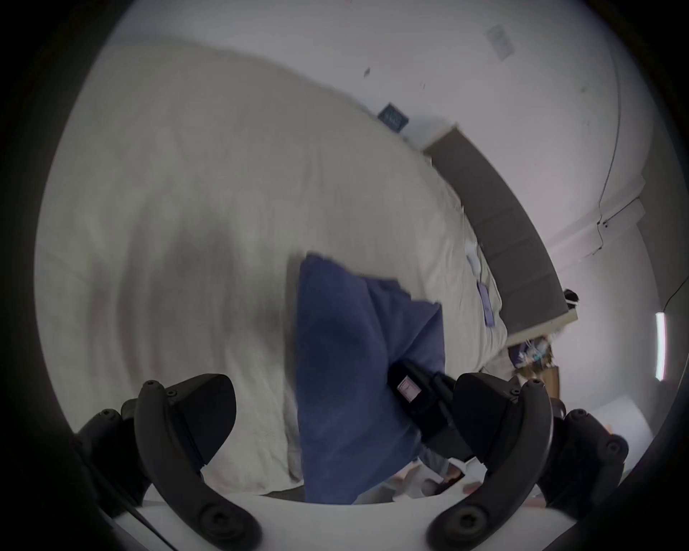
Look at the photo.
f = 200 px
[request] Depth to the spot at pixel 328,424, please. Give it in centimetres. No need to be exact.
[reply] 14 cm
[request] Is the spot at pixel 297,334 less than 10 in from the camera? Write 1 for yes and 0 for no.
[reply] 1
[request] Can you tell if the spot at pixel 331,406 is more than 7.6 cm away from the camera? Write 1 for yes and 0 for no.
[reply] 1
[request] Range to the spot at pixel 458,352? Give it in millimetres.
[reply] 365 mm
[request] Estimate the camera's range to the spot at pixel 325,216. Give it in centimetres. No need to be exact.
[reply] 25 cm
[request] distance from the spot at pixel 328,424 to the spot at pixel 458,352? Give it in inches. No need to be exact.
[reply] 14 in
